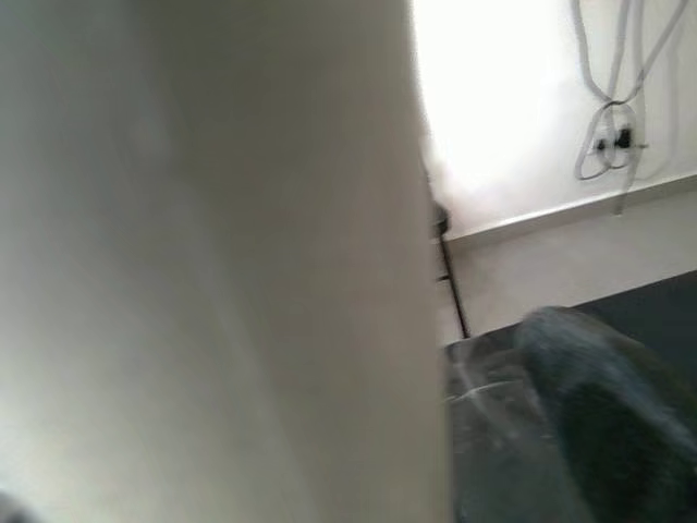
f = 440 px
From the lens, the leg at (218,262) is about 3.8 cm away.
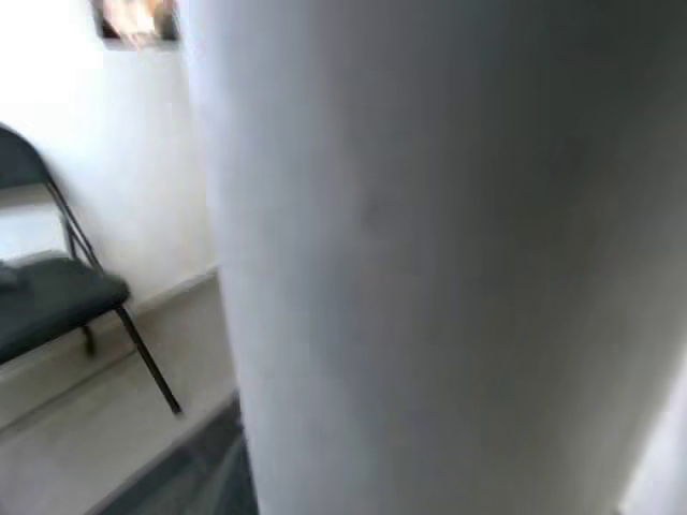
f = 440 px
From the lens, the leg at (428,258) is about 8.7 cm away.
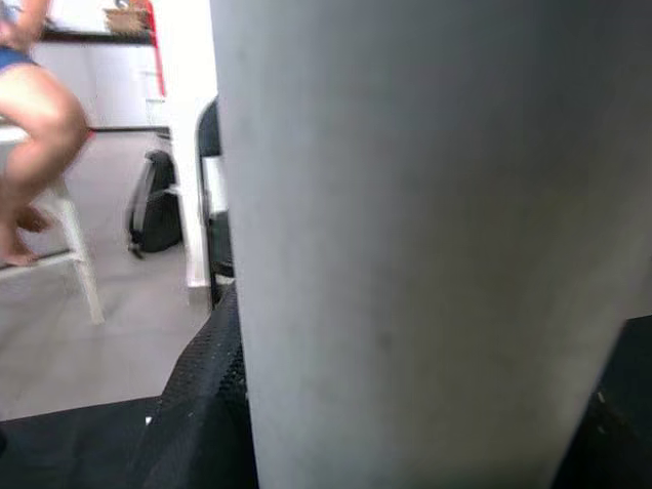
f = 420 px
From the lens, point (394,342) is about 5.0 cm away.
